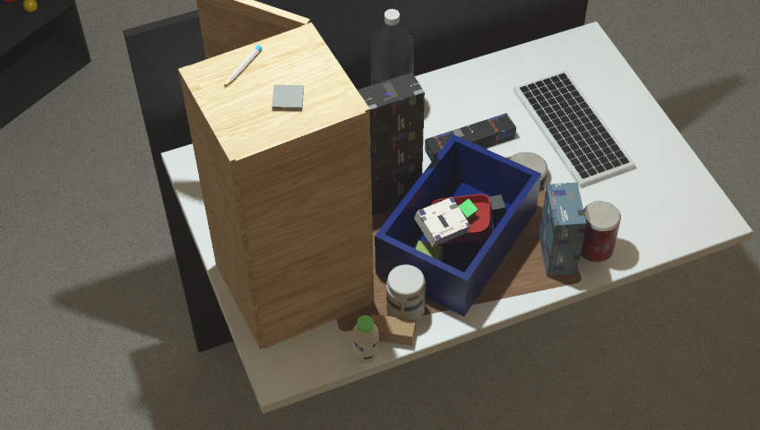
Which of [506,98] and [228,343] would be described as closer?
[506,98]

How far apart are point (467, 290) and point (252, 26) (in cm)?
62.6

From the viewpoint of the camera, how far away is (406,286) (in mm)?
2328

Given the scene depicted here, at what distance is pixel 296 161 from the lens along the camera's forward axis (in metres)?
2.005

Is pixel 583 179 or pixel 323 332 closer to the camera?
pixel 323 332

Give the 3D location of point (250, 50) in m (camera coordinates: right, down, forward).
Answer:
(-0.214, -0.272, 2.083)

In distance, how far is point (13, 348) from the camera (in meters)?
3.420

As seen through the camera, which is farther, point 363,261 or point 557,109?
point 557,109

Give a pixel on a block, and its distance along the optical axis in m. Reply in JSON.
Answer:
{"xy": [468, 209], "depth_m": 2.465}

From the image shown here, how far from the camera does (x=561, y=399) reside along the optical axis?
3.307 metres

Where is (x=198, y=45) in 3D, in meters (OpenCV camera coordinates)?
(-0.371, -0.347, 2.570)

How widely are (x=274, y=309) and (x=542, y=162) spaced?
2.210ft

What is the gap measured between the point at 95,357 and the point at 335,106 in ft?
5.441

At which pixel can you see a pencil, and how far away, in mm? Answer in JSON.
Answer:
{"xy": [243, 64], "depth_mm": 2050}

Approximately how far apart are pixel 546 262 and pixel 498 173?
0.207m

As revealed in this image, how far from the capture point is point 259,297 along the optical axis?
7.332ft

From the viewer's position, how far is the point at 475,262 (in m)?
2.337

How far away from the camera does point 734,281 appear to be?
139.14 inches

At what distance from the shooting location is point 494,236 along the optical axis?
2375 mm
